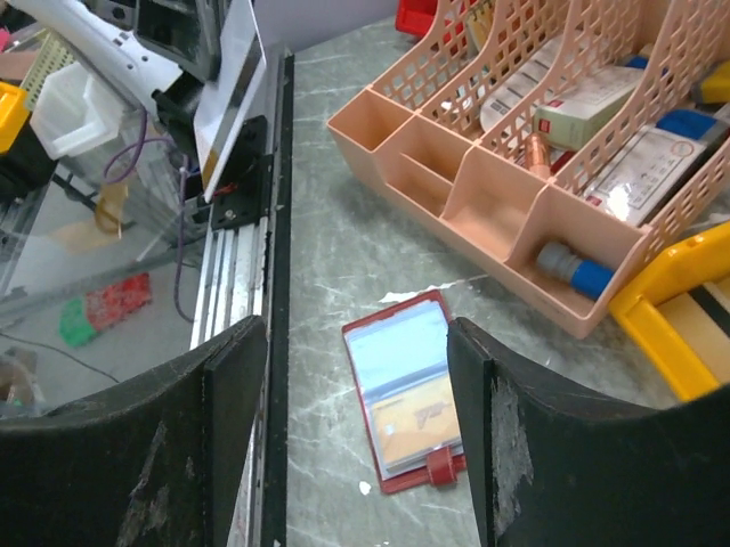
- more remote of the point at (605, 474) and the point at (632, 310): The point at (632, 310)
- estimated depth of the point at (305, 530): 0.371 metres
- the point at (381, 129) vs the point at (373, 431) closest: The point at (373, 431)
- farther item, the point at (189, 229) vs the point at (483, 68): The point at (189, 229)
